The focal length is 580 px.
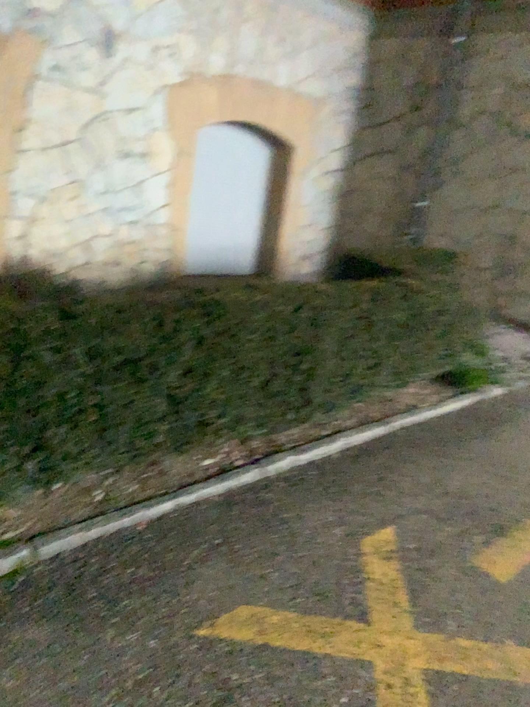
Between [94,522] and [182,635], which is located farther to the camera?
[94,522]

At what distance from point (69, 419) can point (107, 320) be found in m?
0.37

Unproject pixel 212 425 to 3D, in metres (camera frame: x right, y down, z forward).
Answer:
(-0.21, 0.33, 2.43)

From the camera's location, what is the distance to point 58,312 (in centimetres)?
205

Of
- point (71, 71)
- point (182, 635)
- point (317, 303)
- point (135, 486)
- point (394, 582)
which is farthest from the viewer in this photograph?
point (71, 71)

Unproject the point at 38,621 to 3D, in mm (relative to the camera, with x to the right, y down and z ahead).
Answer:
(-678, 829, 1756)

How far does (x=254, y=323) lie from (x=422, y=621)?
1.29 meters

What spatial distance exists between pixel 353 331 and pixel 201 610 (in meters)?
1.52

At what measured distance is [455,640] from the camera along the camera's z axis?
75.0 inches

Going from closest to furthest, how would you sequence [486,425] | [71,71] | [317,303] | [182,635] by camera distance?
1. [182,635]
2. [317,303]
3. [486,425]
4. [71,71]

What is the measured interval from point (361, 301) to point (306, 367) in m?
0.49

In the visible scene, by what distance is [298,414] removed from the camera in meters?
2.75

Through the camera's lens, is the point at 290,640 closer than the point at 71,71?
Yes

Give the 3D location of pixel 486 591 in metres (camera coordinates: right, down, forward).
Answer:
(0.82, 0.91, 2.16)

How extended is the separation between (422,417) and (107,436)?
212cm

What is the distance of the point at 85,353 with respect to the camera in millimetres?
2002

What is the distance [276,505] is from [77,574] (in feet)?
2.85

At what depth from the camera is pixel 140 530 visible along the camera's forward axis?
219cm

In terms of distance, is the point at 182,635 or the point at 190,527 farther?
the point at 190,527

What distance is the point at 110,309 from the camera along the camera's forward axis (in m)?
2.15

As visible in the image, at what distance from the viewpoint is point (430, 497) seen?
2744 mm

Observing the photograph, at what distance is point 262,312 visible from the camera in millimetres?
2541

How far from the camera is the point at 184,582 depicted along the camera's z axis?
1.99 m
